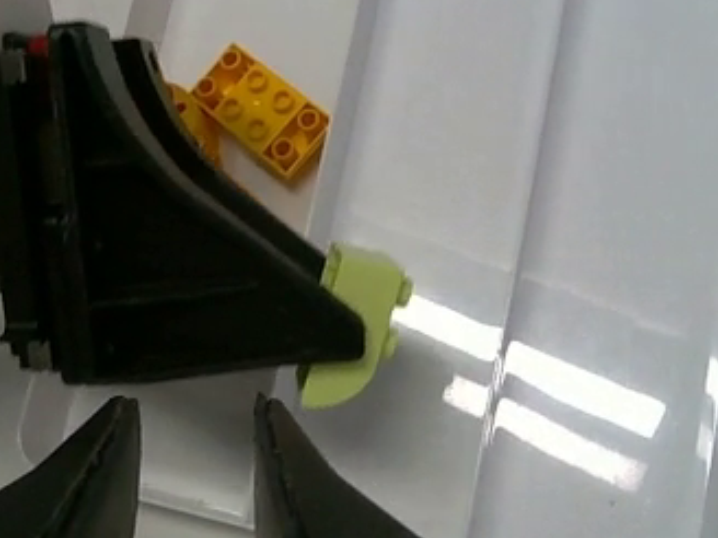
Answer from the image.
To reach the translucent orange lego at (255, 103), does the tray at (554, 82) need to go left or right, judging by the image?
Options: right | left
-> left
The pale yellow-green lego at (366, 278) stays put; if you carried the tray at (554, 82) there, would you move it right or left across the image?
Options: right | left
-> left
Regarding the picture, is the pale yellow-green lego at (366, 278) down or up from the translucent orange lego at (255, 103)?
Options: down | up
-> down
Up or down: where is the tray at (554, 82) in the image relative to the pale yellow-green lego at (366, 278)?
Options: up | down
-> up
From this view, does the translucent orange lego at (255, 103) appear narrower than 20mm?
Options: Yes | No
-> No
